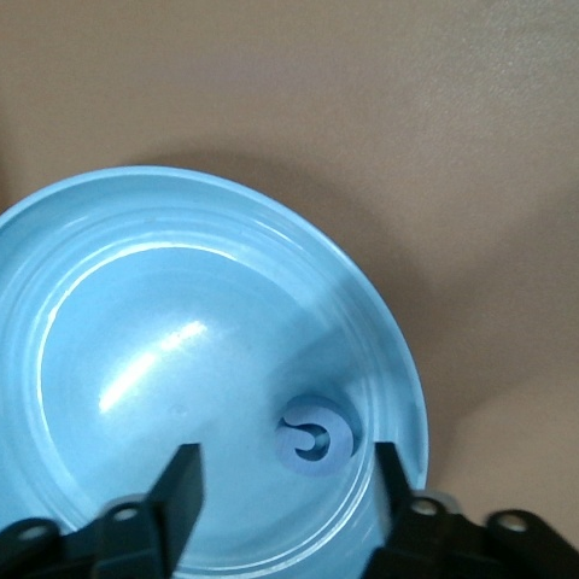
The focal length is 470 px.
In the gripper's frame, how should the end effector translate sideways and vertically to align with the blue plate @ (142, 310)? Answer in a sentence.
The in-plane displacement from the gripper axis to the blue plate @ (142, 310) amounts to 6.0 centimetres to the left and 4.9 centimetres up.
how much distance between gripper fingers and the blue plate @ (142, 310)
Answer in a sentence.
The blue plate @ (142, 310) sits 8.4 centimetres from the gripper's fingertips.
